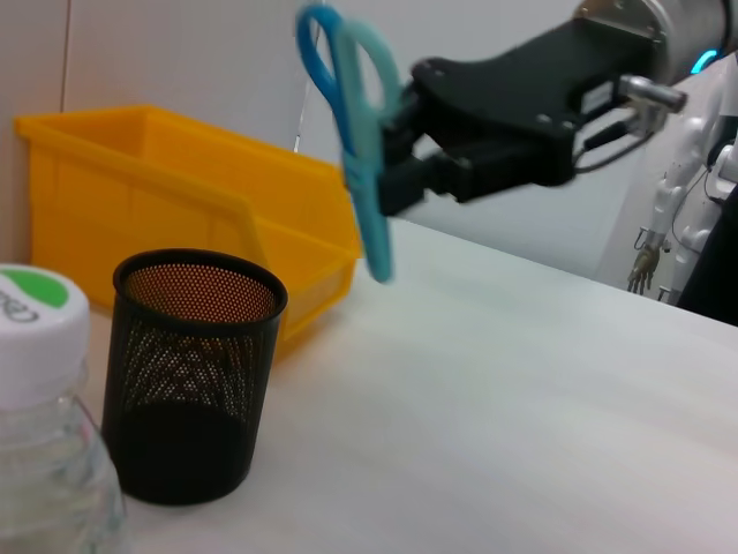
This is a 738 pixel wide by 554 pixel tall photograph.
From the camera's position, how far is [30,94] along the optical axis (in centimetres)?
48.0

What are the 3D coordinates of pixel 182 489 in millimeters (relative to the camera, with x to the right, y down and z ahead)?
(-87, 102, 344)

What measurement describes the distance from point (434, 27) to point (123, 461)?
64.2cm

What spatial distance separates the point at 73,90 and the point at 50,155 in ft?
0.230

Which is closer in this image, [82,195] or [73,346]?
[73,346]

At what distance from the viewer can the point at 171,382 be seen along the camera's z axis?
32.4cm

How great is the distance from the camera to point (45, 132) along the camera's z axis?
0.464 metres

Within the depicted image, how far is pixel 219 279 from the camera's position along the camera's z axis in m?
0.380

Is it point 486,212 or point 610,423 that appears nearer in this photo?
point 610,423

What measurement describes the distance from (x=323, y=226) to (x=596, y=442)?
258 mm

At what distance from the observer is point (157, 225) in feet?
1.508

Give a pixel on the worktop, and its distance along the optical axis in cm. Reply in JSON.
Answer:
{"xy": [519, 405], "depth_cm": 51.7}

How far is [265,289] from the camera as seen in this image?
370 millimetres

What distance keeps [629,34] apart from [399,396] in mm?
267

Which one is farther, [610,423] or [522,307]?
[522,307]

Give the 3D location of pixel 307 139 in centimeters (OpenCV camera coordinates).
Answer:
(-7.0, -18.3, 91.1)

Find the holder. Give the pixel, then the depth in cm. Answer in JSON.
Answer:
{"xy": [189, 381], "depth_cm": 32.4}

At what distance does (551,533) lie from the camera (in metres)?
0.394

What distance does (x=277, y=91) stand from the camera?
821 mm

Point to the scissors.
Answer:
[352, 139]
